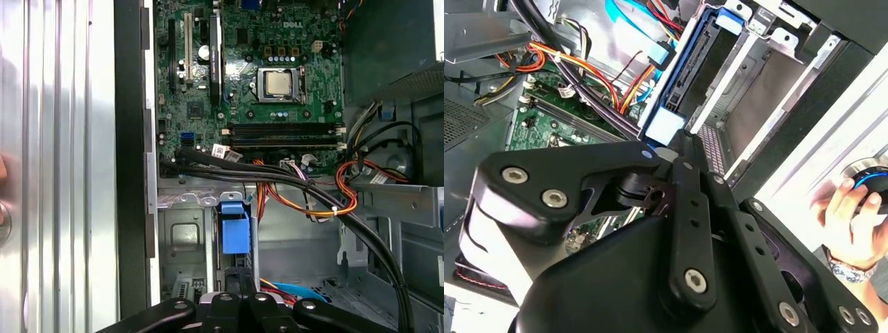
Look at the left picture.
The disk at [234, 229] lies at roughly 8in from the camera.
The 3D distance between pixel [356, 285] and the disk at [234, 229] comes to 9in.
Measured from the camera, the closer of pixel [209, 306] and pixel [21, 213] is pixel [209, 306].
